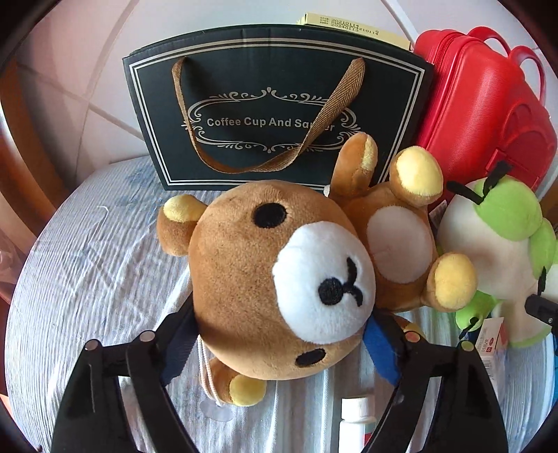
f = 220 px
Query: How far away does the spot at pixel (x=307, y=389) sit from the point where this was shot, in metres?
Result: Close to 0.130 m.
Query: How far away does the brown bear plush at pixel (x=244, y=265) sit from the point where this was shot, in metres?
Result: Close to 0.081 m.
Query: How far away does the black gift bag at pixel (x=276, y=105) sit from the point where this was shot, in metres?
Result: Close to 0.154 m.
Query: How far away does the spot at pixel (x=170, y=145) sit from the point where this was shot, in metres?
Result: Close to 0.189 m.
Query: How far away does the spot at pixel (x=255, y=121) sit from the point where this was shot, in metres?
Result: Close to 0.168 m.
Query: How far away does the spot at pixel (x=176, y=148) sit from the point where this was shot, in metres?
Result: Close to 0.193 m.
